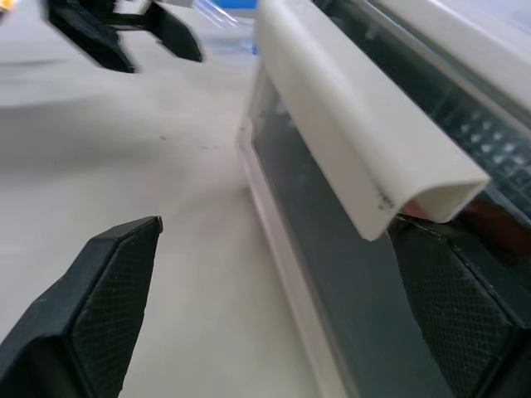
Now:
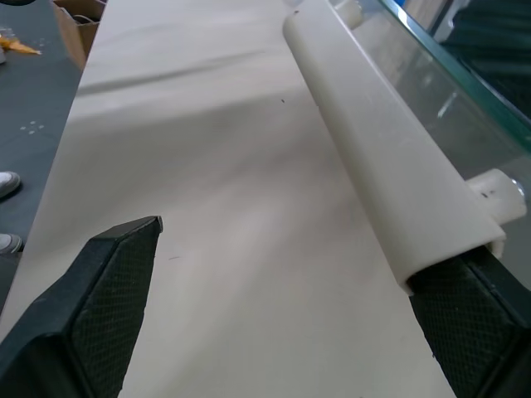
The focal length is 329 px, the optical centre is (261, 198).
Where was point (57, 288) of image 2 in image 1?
on the gripper
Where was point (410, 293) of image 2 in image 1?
on the gripper
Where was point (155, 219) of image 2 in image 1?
on the gripper
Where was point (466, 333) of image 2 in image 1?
on the gripper
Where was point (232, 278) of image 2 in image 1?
hidden
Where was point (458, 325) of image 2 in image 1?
on the gripper
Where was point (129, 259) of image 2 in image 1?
on the gripper
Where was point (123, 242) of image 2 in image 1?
on the gripper
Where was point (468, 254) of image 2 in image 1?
on the gripper
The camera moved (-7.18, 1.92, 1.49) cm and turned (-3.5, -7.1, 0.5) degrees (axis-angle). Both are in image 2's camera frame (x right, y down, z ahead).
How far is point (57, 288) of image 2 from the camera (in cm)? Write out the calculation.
In image 1: it moves with the camera, so can't triangulate
Depth by eye ≈ 6.1 cm
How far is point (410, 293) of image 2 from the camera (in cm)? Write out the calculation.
In image 1: it moves with the camera, so can't triangulate
Depth by eye ≈ 8.1 cm
